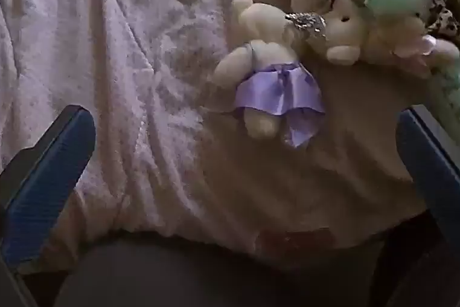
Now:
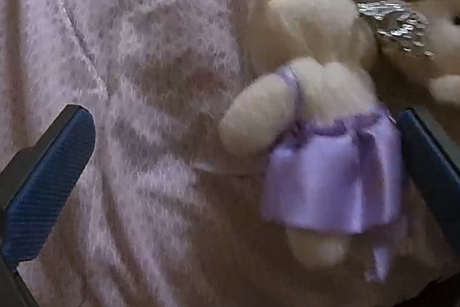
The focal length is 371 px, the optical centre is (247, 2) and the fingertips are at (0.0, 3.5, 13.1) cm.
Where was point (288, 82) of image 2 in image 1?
[248, 50]
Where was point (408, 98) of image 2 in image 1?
[318, 63]
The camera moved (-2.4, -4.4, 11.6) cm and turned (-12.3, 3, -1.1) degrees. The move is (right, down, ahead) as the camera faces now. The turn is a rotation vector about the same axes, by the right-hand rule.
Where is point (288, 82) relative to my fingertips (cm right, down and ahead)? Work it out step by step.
In image 1: (248, 50)
Lens distortion: small
With the camera's turn undone = (248, 50) rotated by (12.3, -3, 1.1) degrees = (228, -30)
Disparity in y = -30 - 82 = -112 px
Pixels from centre = -30 - 2 = -32 px
Depth = (focal length * move down - pixels from centre * move ahead) / disparity = (371 * (-4.4) - (-32) * 11.6) / (-112) = (-1632.4 - (-371.2)) / (-112) = -1261.2 / (-112) = 11.3 cm
Right of the camera = (x - centre x) * depth / focal length = (288 - 247) * 11.3 / 371 = 1.2 cm
Down from the camera = (y - centre y) * depth / focal length = (82 - 2) * 11.3 / 371 = 2.4 cm
Offset = (right, down, depth) - fingertips = (1.2, 2.4, 11.3) - (0.0, 3.5, 13.1) = (1.2, -1.1, -1.8) cm
Between the fingers? maybe
